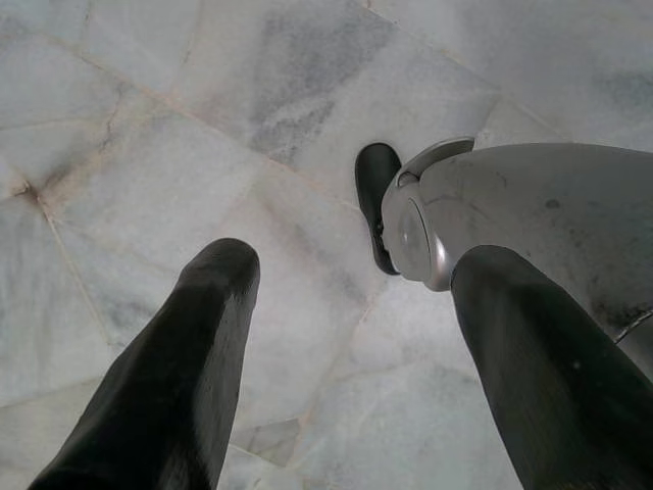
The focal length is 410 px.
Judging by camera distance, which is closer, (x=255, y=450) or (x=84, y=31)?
(x=84, y=31)

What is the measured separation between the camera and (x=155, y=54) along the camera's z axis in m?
0.560

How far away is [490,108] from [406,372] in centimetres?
41.2

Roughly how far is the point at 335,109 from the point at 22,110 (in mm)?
442

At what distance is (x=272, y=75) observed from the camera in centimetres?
56.8

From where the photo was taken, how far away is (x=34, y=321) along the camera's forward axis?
0.642m

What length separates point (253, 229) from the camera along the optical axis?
0.609 metres

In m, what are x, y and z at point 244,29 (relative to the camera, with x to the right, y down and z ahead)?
(-0.110, -0.299, 0.555)

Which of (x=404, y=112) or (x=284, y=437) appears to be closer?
(x=404, y=112)

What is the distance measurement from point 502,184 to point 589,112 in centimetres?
53.4

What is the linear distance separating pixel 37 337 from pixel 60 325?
0.144 ft

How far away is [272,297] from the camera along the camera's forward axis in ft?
2.062

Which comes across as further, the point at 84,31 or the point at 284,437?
the point at 284,437

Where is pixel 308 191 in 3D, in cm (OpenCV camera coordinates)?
(-2.4, -8.2, 59.7)

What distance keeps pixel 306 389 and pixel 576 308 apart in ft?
2.054

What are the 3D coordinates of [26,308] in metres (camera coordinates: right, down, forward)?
(-0.468, 0.094, 0.639)

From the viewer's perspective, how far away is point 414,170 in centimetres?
28.3

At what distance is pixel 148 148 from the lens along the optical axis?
1.928ft

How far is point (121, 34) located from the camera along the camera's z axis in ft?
1.820

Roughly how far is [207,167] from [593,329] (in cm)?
58.2

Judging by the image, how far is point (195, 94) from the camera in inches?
22.51
